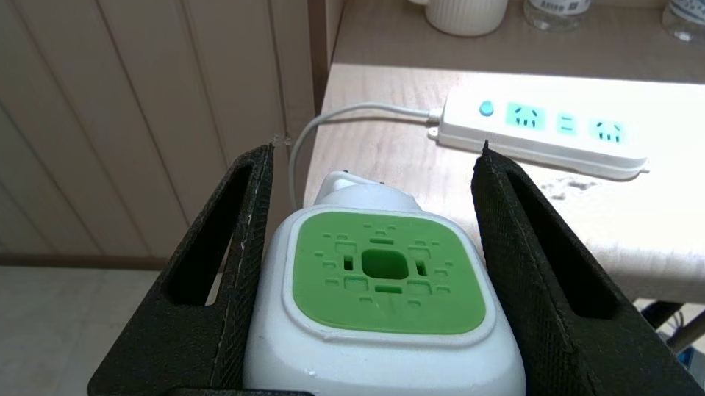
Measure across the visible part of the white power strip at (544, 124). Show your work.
Physical span: about 15.5 cm
Opposite edges: (444, 104), (638, 143)
Span in pixels = sqrt((638 - 444)^2 + (143 - 104)^2) = 198 px
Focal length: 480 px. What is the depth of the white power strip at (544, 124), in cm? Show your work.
Depth = focal length * physical span / span in pixels = 480 * 15.5 / 198 = 37.6 cm
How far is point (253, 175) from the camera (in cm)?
11.1
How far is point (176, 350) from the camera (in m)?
0.070
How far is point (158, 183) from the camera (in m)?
0.929
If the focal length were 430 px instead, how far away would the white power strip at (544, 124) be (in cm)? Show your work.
Depth = focal length * physical span / span in pixels = 430 * 15.5 / 198 = 33.7 cm
